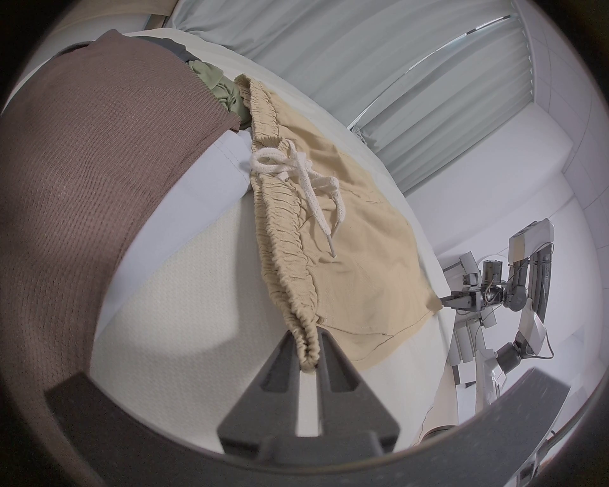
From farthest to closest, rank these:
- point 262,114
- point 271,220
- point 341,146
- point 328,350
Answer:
point 341,146 → point 262,114 → point 271,220 → point 328,350

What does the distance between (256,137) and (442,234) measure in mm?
2367

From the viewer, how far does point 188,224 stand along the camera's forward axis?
84 mm

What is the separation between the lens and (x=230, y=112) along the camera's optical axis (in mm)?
128

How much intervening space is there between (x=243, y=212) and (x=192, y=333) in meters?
0.09

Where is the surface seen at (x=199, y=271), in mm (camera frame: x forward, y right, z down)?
(84, -60, 16)

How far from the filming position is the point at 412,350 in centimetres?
18.9

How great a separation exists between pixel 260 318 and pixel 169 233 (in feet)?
0.24

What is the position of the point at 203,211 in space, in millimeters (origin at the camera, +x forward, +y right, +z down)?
(93, -64, -20)

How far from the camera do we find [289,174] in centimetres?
12.8

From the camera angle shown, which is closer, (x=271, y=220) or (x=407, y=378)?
(x=271, y=220)

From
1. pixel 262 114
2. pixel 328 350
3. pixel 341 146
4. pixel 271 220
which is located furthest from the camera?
pixel 341 146

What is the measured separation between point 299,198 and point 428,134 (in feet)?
6.30

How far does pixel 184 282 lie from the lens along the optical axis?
7.5cm

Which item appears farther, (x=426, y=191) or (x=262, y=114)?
(x=426, y=191)

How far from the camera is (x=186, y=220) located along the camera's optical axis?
0.08 m

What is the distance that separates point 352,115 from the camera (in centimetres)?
104.6

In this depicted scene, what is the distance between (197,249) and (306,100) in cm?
93.1

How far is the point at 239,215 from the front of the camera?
12.1 centimetres

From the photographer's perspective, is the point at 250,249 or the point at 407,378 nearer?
the point at 250,249

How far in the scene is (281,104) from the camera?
0.531 feet

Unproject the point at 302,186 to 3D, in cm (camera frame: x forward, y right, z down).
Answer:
(12.0, -0.2, -4.3)

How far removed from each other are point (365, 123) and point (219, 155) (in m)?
1.49
